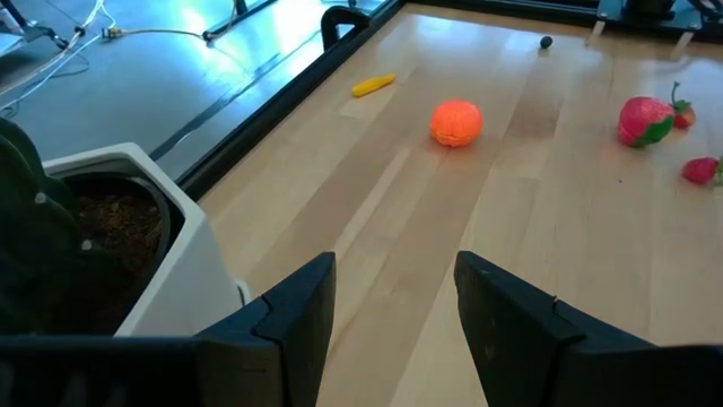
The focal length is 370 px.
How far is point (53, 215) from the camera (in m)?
0.13
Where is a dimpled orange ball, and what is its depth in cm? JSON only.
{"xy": [455, 124], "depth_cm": 36.6}
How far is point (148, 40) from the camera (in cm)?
245.9
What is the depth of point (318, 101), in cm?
45.0
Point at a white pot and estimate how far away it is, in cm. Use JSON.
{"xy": [192, 295], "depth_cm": 15.4}
